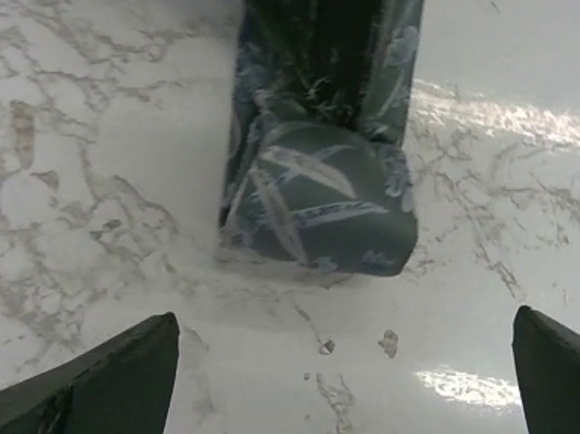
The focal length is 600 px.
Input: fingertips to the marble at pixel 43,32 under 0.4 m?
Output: yes
